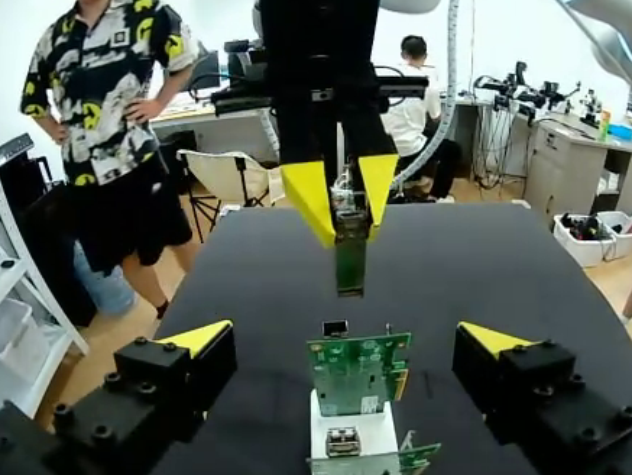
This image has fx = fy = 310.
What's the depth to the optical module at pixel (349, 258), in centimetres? 14.6
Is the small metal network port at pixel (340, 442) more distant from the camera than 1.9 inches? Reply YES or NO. YES
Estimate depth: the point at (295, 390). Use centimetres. 30.0
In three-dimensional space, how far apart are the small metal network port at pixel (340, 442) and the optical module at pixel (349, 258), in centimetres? 9.0
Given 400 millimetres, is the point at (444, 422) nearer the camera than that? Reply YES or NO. YES
